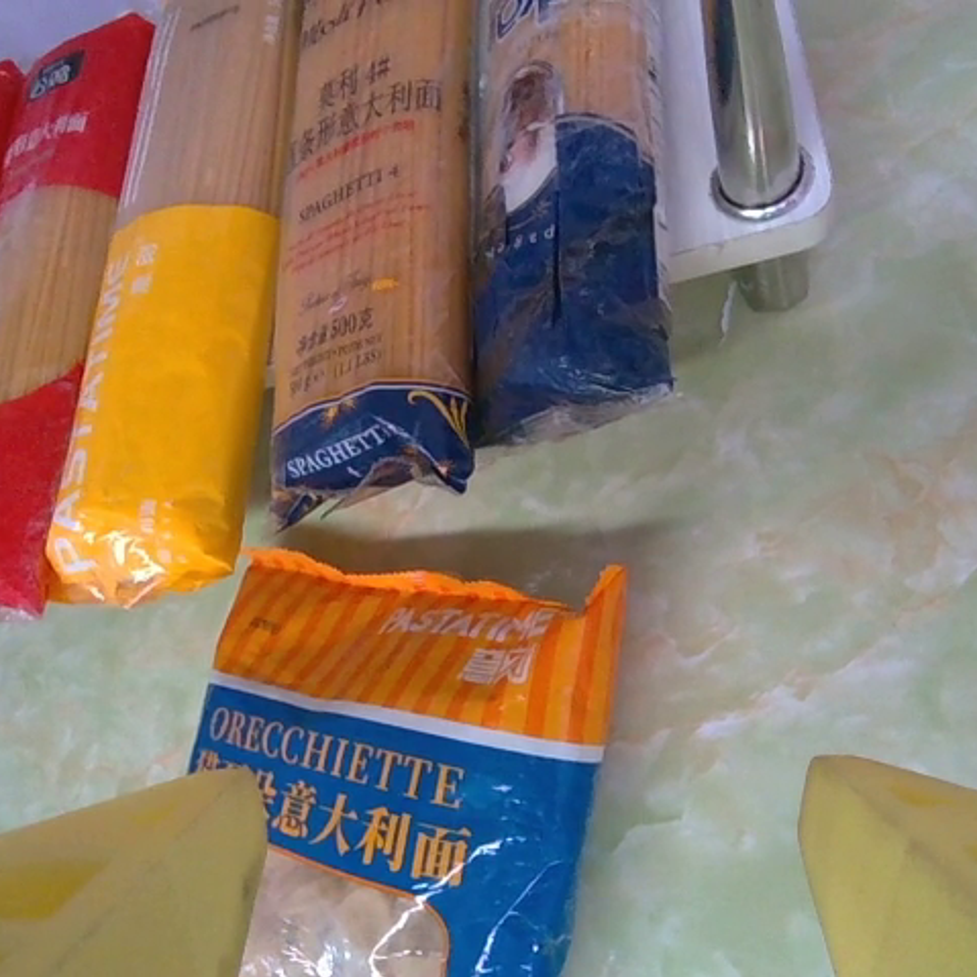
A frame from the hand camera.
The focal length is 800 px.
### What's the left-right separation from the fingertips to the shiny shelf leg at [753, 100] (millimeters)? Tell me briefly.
Close to 60 mm right.

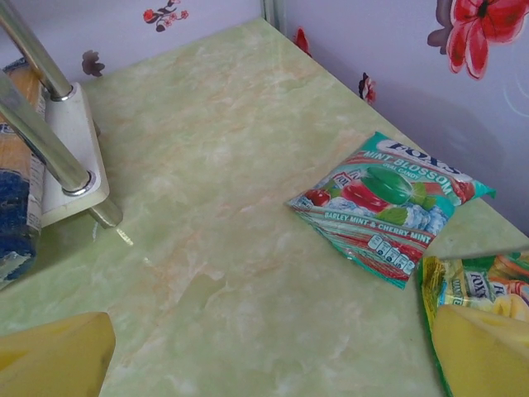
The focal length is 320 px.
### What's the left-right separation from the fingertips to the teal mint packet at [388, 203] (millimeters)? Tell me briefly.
Close to 105 mm right.

